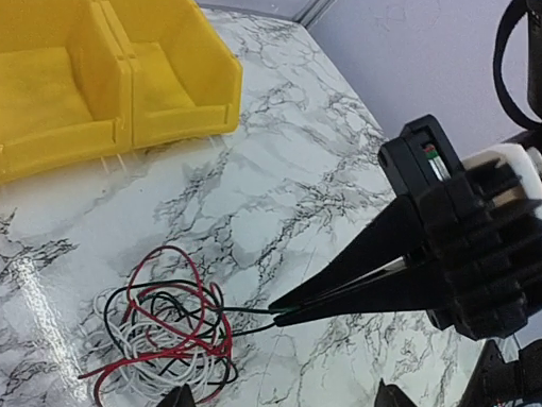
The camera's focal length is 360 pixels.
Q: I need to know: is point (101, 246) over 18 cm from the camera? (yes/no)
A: Yes.
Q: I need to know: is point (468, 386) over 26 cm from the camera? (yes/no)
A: Yes.
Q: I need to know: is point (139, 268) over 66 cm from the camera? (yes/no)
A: No.
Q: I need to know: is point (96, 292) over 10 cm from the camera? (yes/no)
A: Yes.
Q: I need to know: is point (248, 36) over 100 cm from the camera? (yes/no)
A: No.
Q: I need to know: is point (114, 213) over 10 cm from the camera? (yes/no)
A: Yes.
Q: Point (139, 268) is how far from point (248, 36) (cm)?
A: 42.2 cm.
